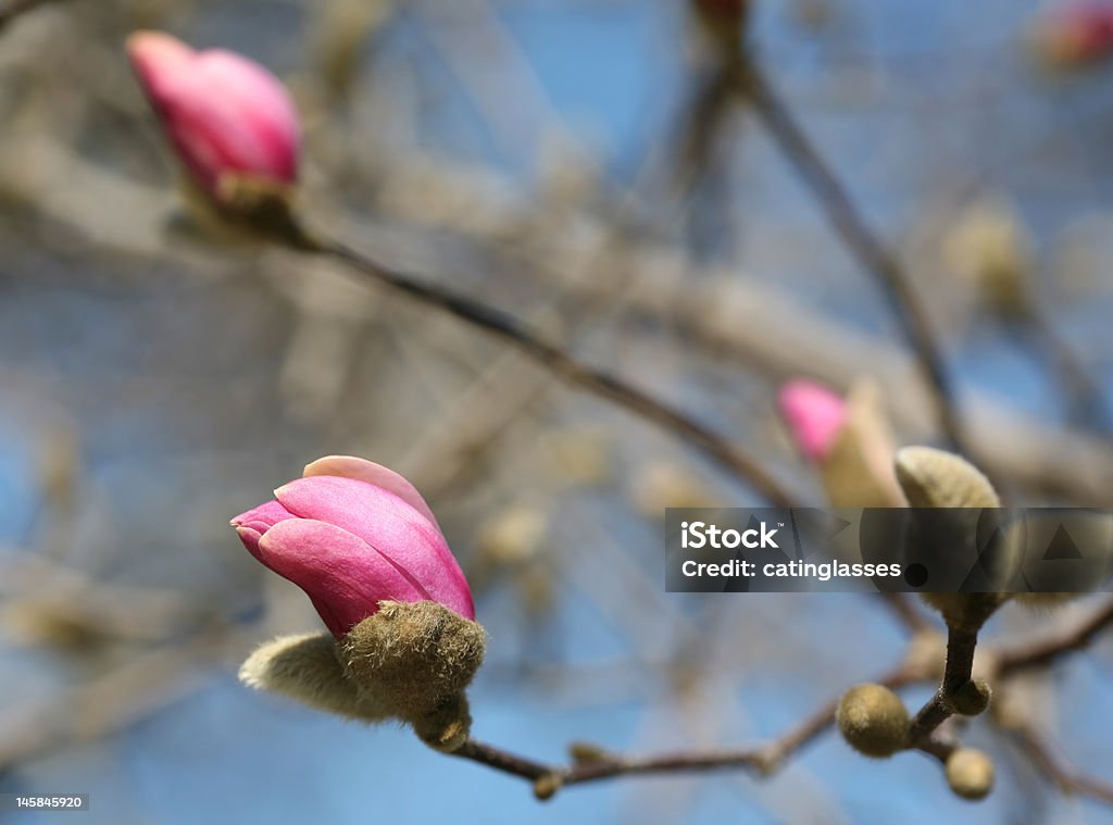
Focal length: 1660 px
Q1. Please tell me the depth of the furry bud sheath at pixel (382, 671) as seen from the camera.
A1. That's 20.9 cm.

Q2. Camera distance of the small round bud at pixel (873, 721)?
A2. I'd estimate 20.6 cm.

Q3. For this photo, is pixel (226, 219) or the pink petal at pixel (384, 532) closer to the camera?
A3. The pink petal at pixel (384, 532), it seems.

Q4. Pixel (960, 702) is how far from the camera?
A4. I'd estimate 19.8 cm.

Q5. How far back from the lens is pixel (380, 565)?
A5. Looks like 21.1 cm.

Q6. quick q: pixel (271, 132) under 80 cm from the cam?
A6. Yes.

